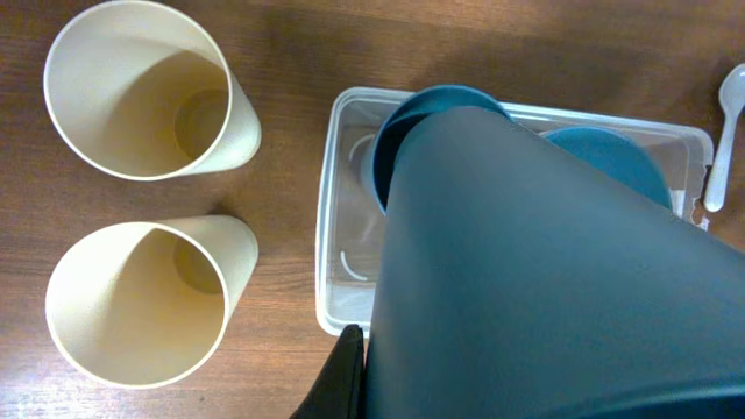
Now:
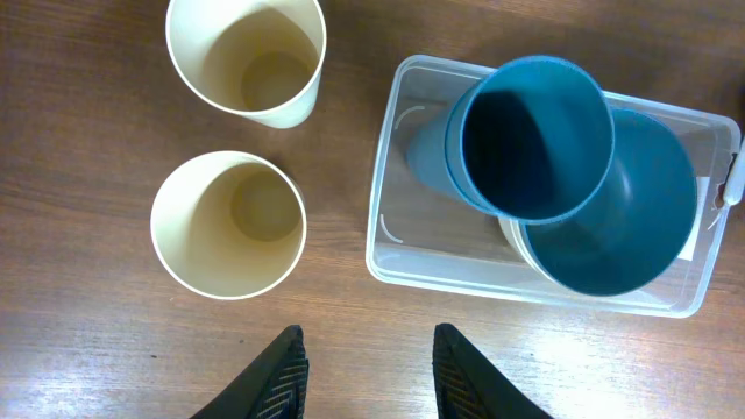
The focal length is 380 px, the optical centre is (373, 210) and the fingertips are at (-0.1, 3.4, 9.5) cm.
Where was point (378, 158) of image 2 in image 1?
[321, 198]
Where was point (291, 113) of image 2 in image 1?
[222, 161]
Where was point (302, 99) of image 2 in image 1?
[218, 151]
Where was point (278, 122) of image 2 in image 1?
[215, 168]
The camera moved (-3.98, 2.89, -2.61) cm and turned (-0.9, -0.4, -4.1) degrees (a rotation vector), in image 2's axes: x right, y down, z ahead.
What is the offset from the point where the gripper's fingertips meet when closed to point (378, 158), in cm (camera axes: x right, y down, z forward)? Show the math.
In image 1: (321, 198)
Lens distortion: small
Corrected for the turn = (321, 198) rotated by (0.9, 0.4, 4.1) degrees = (325, 188)
Parallax in x = 325 - 378 = -53 px
Pixels from centre = 325 - 373 = -48 px
Depth = (focal length * move right - pixels from centre * move ahead) / parallax = (380 * (-3.98) - (-48) * (-2.61)) / (-53) = (-1512.4 - 125.28) / (-53) = -1637.68 / (-53) = 30.9 cm
Right of the camera = (x - centre x) * depth / focal length = (378 - 373) * 30.9 / 380 = 0.4 cm
Down from the camera = (y - centre y) * depth / focal length = (158 - 210) * 30.9 / 380 = -4.2 cm
From the fingertips = (right, down, depth) - fingertips = (0.4, -4.2, 30.9) - (-0.1, 3.4, 9.5) = (0.5, -7.6, 21.4) cm
Between the fingers? no
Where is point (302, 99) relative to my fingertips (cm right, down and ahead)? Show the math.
In image 1: (218, 151)
Lens distortion: small
Corrected for the turn = (218, 151) rotated by (0.9, 0.4, 4.1) degrees = (225, 134)
Parallax in x = 225 - 302 = -77 px
Pixels from centre = 225 - 373 = -148 px
Depth = (focal length * move right - pixels from centre * move ahead) / parallax = (380 * (-3.98) - (-148) * (-2.61)) / (-77) = (-1512.4 - 386.28) / (-77) = -1898.68 / (-77) = 24.7 cm
Right of the camera = (x - centre x) * depth / focal length = (302 - 373) * 24.7 / 380 = -4.6 cm
Down from the camera = (y - centre y) * depth / focal length = (99 - 210) * 24.7 / 380 = -7.2 cm
From the fingertips = (right, down, depth) - fingertips = (-4.6, -7.2, 24.7) - (-0.1, 3.4, 9.5) = (-4.5, -10.6, 15.2) cm
Between the fingers? no
